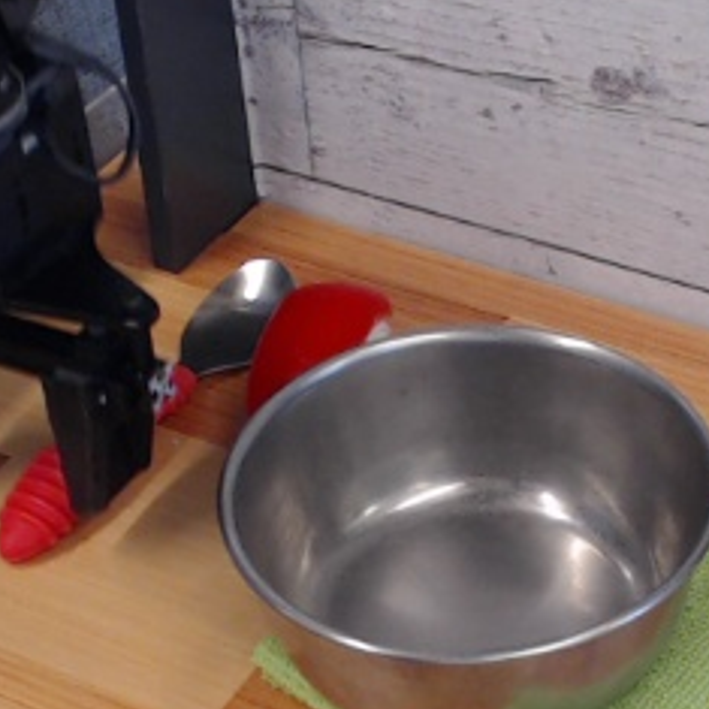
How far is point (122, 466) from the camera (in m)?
0.489
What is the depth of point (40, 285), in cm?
45.0
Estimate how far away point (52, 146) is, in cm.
44.9
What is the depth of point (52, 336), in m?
0.465
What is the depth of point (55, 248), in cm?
46.2
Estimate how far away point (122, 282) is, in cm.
45.1
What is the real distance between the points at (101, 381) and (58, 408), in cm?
1.5
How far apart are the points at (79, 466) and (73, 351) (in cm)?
3.2
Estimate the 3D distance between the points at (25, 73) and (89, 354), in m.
0.068
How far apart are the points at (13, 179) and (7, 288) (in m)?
0.027
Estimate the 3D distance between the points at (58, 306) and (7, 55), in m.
0.059
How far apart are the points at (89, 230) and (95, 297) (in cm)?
3.0
